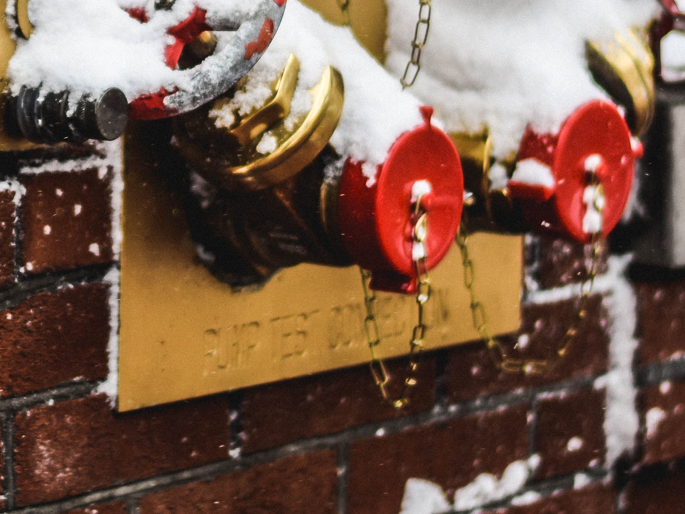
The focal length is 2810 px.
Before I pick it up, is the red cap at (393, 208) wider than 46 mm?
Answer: yes
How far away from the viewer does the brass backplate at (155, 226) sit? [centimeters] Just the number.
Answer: 176
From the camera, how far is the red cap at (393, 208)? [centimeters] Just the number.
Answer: 166
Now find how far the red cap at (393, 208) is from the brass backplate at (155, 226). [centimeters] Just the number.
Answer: 17
